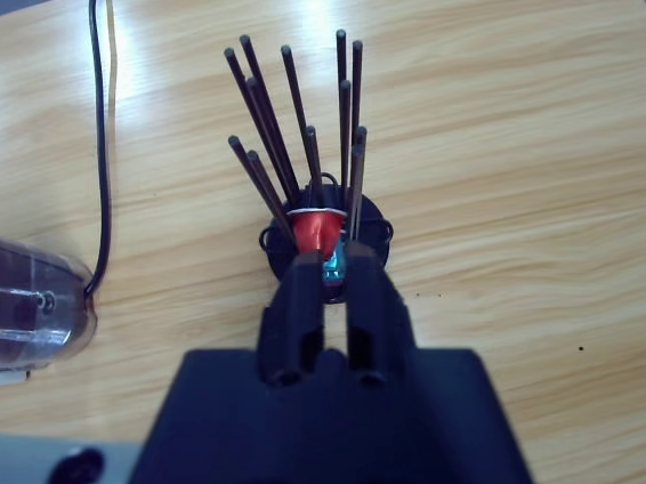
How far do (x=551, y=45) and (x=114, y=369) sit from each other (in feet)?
1.73

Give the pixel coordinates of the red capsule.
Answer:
(317, 226)

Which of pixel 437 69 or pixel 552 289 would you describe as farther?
pixel 437 69

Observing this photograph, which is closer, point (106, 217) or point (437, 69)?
point (106, 217)

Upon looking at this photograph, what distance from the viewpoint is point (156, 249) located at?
318 millimetres

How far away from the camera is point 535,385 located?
27.0 cm

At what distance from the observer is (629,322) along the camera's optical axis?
0.28m

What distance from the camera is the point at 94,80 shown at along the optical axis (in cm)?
37.0

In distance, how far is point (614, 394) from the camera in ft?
0.87

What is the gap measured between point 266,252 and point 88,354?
181 mm

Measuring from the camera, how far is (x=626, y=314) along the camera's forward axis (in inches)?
11.10

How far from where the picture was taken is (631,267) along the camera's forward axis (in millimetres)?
293

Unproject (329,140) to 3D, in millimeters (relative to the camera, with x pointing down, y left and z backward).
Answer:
(-98, -6, -339)

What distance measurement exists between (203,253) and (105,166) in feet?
0.44

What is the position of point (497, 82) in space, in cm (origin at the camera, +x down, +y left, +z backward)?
(-15.9, -17.4, -34.8)

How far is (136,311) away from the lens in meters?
0.30

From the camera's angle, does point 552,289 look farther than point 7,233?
No

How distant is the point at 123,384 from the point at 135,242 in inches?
4.99
